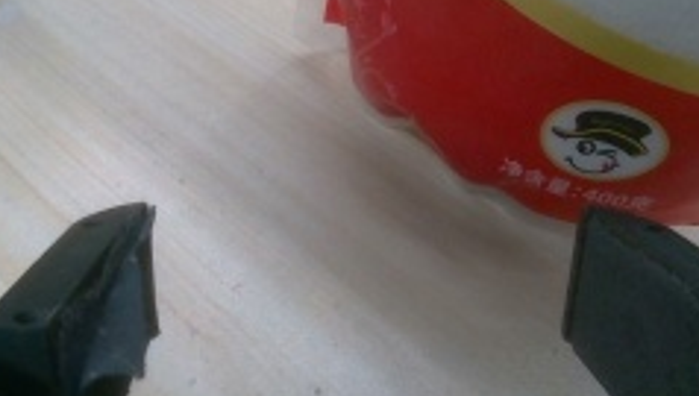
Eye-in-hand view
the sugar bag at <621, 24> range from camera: 10.3 centimetres
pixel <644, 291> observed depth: 8.5 centimetres
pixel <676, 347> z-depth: 7.9 centimetres
